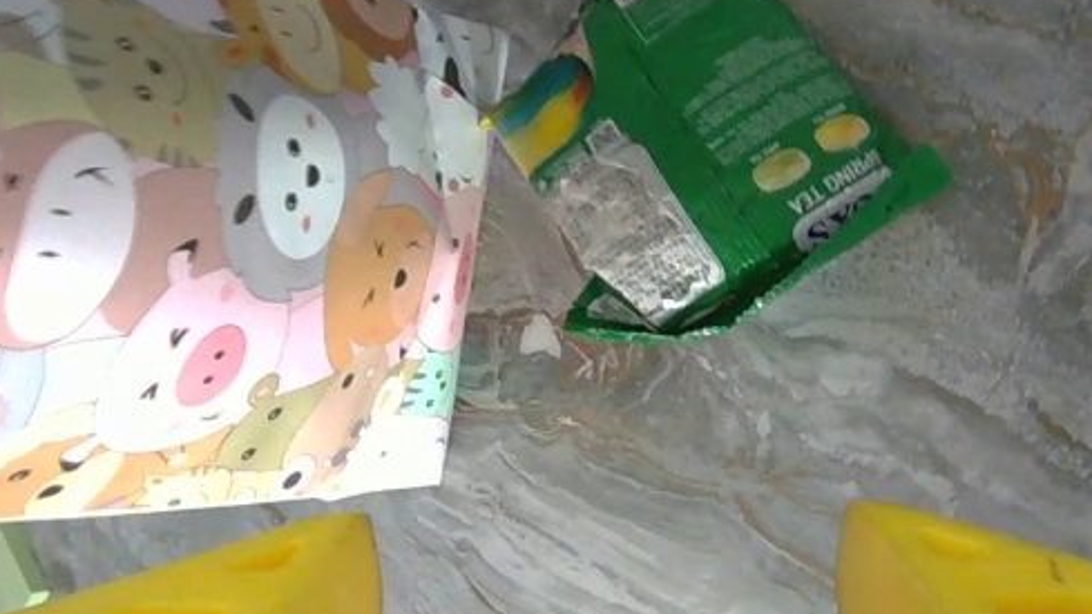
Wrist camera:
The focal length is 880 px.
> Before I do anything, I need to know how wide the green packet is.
approx. 10.7 centimeters
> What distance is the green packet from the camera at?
approx. 28.5 centimeters
